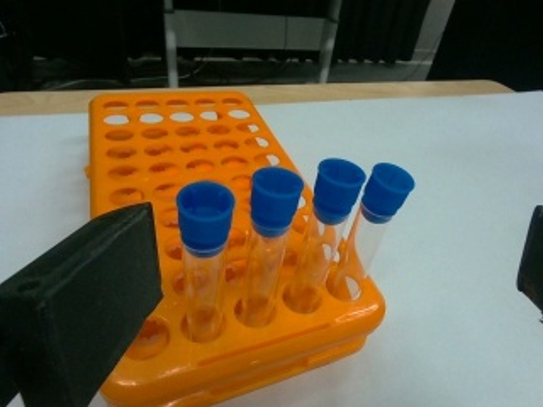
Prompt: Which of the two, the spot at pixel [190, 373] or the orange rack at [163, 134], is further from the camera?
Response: orange rack at [163, 134]

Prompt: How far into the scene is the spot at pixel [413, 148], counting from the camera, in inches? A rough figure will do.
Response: 15

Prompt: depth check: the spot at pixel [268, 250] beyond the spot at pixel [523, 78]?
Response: No

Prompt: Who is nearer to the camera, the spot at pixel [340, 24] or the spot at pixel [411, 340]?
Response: spot at pixel [411, 340]

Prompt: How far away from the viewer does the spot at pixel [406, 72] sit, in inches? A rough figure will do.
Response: 98

